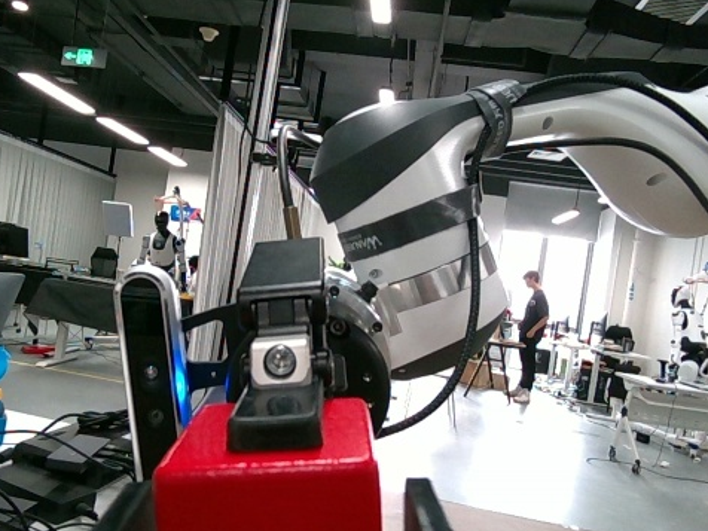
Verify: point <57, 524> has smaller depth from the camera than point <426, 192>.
no

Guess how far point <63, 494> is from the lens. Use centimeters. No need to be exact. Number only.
92

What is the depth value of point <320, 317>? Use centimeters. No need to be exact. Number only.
19

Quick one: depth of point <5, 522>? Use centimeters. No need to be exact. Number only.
79

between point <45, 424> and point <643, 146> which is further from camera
point <45, 424>

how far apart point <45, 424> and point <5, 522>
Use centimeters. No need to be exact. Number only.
55

